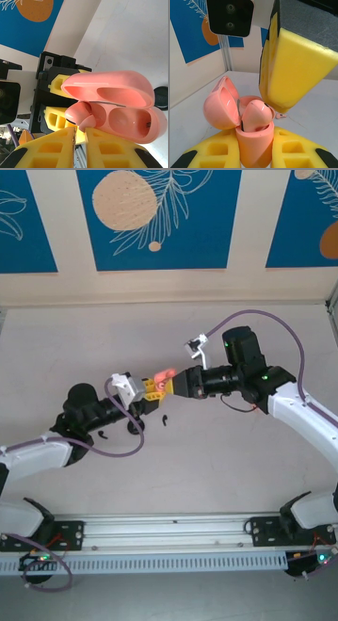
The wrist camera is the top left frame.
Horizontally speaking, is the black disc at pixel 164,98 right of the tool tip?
yes
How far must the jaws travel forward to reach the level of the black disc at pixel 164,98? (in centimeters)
15.4 cm
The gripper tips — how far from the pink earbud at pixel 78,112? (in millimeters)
15 mm
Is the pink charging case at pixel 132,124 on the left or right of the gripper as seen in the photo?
right
